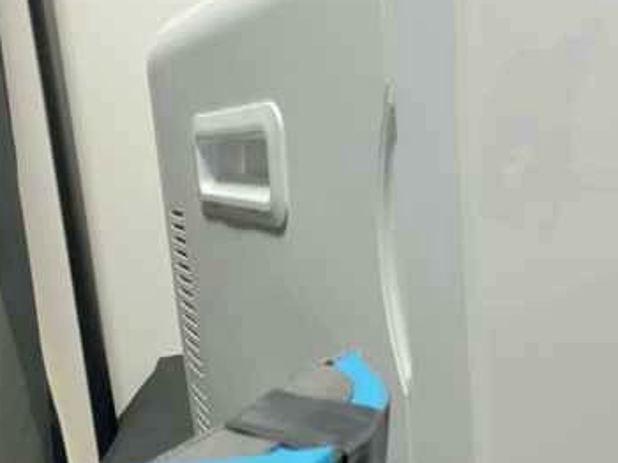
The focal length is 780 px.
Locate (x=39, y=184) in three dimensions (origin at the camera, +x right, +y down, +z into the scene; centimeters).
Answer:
(-42.3, -7.3, 122.2)

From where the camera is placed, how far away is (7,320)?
104.4cm

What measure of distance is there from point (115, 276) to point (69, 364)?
177 millimetres

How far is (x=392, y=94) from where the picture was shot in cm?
23.3

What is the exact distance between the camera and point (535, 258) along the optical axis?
21.5 cm

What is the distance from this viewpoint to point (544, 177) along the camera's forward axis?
0.213 meters

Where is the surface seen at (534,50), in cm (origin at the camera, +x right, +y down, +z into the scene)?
(5.6, -4.5, 20.9)

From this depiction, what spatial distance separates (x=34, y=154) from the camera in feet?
3.990

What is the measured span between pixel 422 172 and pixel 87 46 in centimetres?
105.9

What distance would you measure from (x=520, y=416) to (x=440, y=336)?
0.098ft

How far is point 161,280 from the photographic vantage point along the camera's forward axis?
3.955ft

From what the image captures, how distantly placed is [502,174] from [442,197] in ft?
0.053

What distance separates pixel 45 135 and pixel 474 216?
110.5cm

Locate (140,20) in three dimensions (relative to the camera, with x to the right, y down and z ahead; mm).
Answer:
(-245, -304, 1158)

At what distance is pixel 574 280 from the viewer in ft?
0.714

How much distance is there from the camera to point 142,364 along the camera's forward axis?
1.239 m

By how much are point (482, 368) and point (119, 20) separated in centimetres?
106.3

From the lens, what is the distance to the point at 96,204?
1.217 meters
